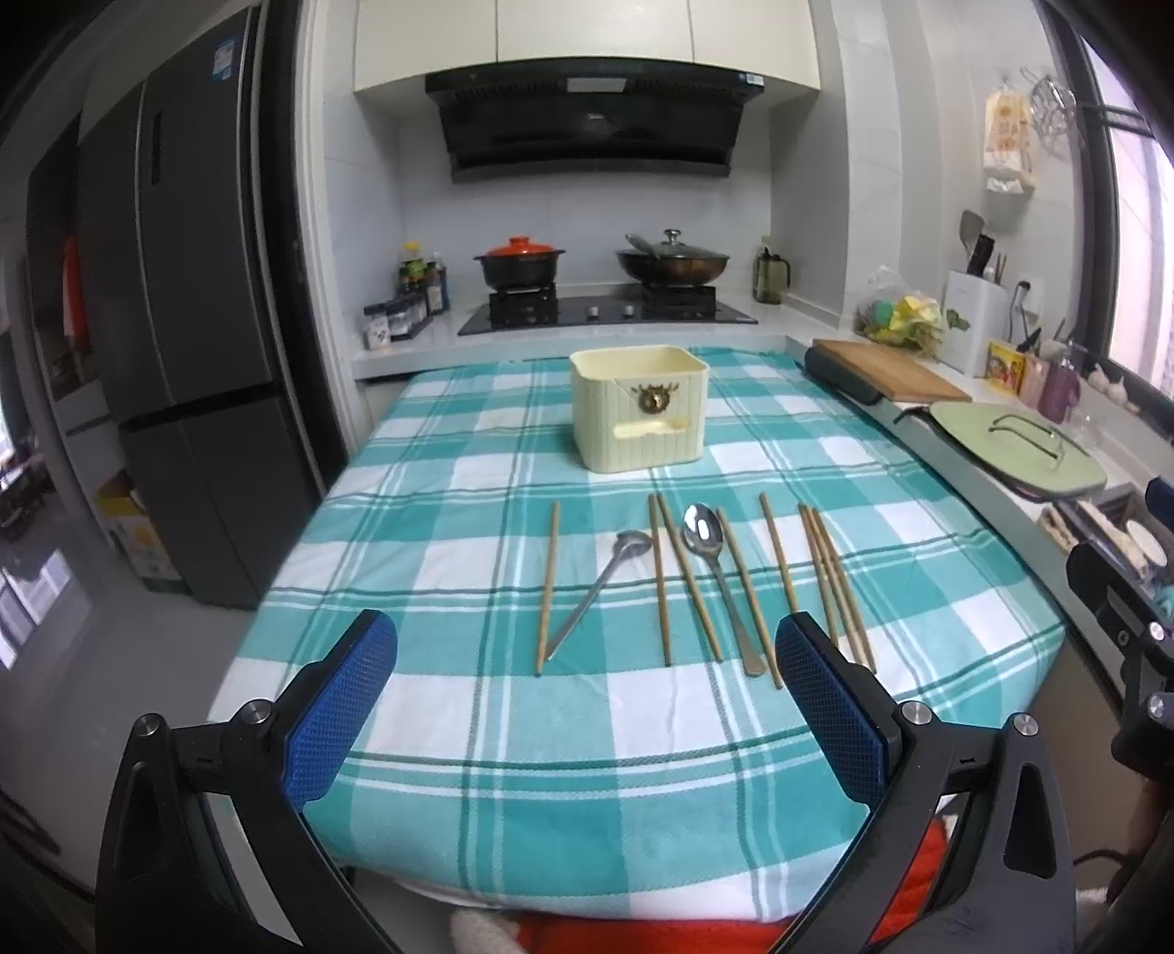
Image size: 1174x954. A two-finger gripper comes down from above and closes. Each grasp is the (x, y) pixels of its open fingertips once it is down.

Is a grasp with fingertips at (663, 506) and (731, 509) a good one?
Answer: No

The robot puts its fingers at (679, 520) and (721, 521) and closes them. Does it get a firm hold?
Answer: Yes

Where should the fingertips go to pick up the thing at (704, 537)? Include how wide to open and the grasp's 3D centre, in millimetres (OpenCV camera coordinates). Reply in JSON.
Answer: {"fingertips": [[674, 535], [730, 534]], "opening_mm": 58, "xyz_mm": [119, 49, 441]}

